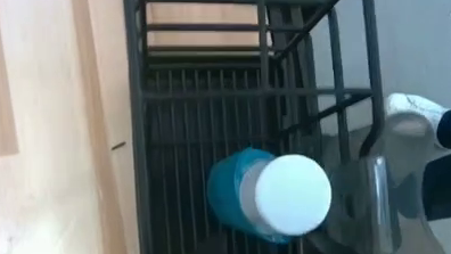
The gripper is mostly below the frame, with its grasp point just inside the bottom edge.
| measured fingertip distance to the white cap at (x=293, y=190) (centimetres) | 2.1 |
